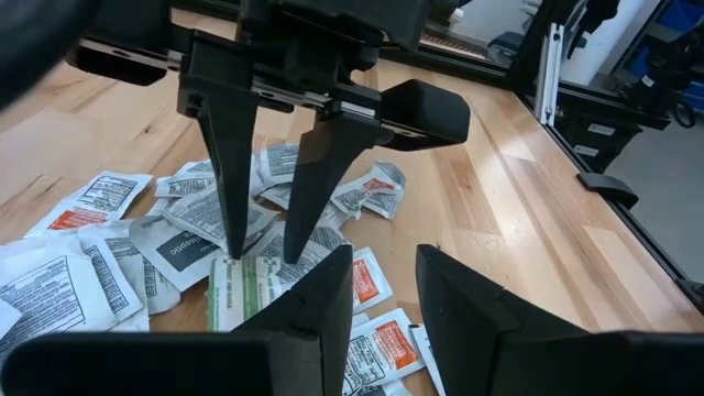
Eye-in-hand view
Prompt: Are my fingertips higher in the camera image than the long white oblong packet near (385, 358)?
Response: yes

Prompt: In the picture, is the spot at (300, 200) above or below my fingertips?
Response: above

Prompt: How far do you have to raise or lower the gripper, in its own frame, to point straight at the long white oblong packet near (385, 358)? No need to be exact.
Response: down 7 cm

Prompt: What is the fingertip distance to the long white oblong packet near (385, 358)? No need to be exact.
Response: 8 cm

